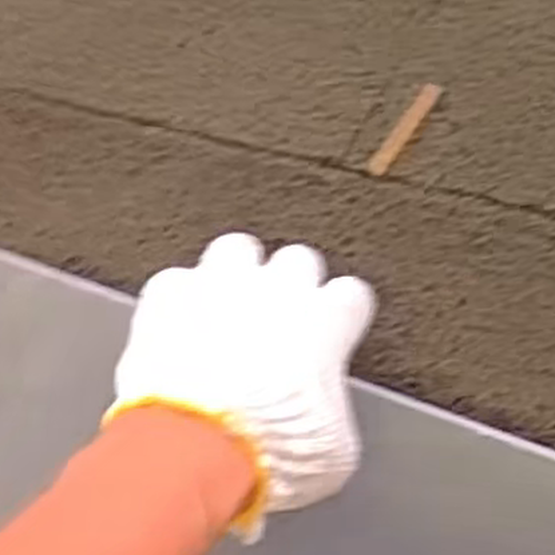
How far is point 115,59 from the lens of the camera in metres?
0.462

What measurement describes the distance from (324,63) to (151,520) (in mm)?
271

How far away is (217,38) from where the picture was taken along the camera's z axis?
17.98 inches

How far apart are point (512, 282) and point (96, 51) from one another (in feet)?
0.741

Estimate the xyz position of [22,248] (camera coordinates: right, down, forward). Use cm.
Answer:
(-12.4, -1.4, 46.7)

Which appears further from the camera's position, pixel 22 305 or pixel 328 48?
pixel 328 48

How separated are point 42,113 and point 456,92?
0.650 feet

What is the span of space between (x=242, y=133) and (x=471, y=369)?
0.155 metres

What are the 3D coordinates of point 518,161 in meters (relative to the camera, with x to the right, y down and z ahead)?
(0.112, -0.054, 0.440)

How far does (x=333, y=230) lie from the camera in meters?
0.448

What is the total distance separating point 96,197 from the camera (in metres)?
0.461

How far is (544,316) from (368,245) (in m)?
0.088

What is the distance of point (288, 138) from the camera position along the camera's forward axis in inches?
17.88

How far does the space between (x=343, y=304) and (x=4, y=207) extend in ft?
0.613

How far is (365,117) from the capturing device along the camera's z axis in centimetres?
45.1

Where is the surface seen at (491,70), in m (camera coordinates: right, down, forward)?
(0.100, -0.097, 0.445)

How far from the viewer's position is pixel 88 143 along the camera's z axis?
1.515ft

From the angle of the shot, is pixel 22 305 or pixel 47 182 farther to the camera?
pixel 47 182

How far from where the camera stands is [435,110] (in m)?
0.447

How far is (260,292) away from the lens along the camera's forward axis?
379 mm
